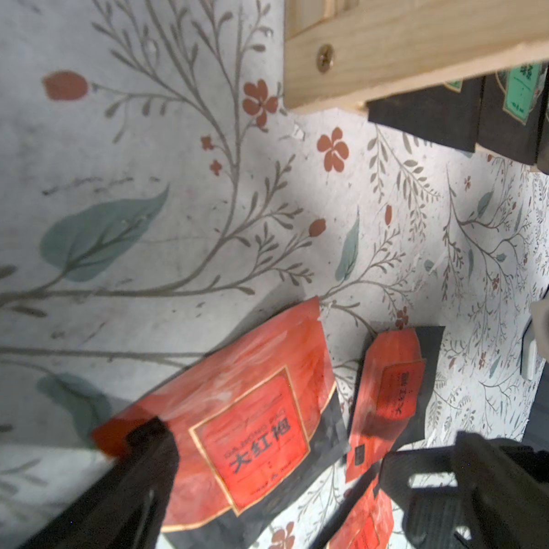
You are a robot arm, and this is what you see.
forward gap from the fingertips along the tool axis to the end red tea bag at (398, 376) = 7.5 centimeters
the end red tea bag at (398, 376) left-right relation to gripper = right
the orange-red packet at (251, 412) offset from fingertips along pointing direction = 1.9 centimeters
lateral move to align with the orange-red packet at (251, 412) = 2.2 centimeters left
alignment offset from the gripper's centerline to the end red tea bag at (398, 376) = 5.2 centimeters right and 4.5 centimeters down
